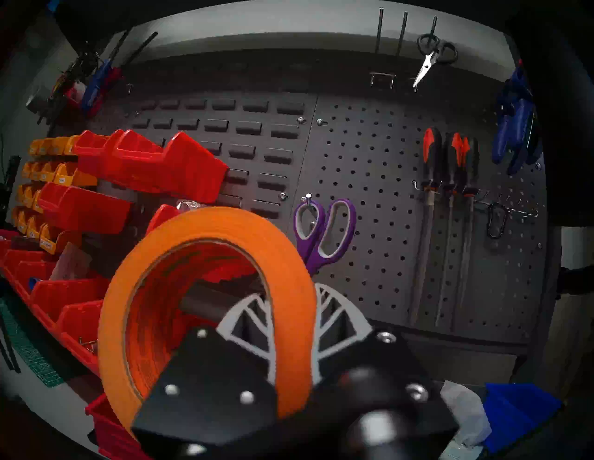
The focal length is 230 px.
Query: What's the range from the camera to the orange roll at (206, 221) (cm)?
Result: 11.0 centimetres
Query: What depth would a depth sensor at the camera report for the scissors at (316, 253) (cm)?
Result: 24.8 centimetres
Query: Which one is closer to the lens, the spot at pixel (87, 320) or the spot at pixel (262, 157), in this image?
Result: The spot at pixel (87, 320)
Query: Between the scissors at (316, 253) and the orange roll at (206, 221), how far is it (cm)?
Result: 15.8 centimetres
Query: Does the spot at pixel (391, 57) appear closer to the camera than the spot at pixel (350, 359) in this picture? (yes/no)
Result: No
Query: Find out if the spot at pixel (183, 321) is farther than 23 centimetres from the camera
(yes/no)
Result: Yes
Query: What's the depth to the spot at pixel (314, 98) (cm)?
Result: 41.5 centimetres
